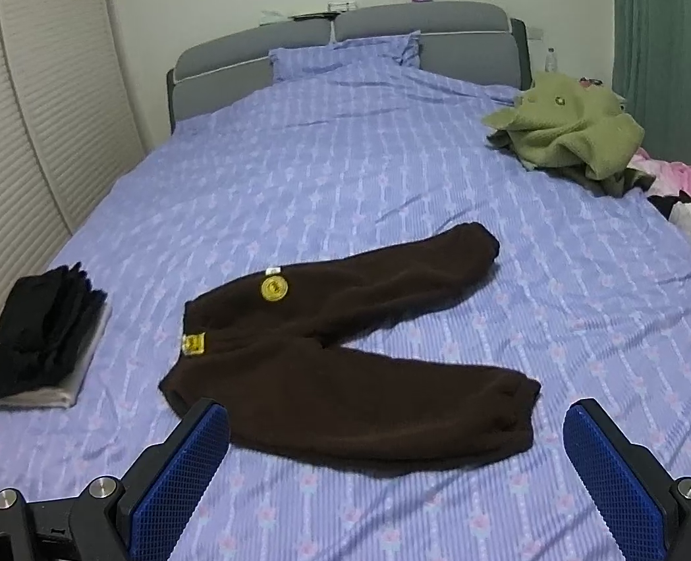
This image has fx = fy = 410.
- Find the distance between pixel (315, 411) and the camera.
- Estimated at 51cm.
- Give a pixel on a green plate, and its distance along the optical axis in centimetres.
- I don't see any green plate in this image.
- From the camera's point of view, is the brown pants located at (351, 360) more than 89cm away?
- no
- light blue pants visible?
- no
